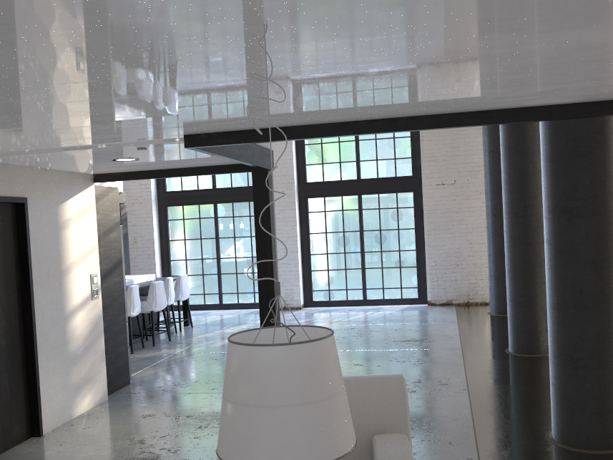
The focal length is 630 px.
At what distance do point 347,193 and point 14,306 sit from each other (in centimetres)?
809

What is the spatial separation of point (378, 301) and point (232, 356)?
1078cm

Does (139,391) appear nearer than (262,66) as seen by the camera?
No

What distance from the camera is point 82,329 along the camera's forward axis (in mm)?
6094

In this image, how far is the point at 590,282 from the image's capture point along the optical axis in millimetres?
4295

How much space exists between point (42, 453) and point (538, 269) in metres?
5.45

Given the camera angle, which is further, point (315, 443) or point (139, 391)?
point (139, 391)

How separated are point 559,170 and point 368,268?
8267 millimetres

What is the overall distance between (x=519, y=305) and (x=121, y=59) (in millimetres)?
6203

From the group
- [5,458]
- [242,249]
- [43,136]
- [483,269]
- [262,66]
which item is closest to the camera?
[262,66]

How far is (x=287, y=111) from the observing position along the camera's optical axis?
343cm

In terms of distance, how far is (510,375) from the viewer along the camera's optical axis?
6.46 meters

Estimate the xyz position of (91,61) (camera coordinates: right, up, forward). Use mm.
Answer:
(-756, 594, 2272)

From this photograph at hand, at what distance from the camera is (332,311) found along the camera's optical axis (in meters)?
12.0

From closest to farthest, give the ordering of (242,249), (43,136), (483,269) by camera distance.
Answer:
(43,136) → (483,269) → (242,249)

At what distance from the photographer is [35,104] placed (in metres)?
2.97

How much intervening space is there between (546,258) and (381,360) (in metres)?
3.35

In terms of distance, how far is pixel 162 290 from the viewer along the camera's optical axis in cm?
953

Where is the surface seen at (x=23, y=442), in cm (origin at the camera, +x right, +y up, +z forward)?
(-233, -175, 525)

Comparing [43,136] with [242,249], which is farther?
[242,249]

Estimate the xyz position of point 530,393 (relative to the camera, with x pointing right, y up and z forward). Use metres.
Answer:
(2.08, -1.51, 5.80)

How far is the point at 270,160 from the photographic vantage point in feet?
19.6

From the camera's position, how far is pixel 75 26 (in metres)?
1.89
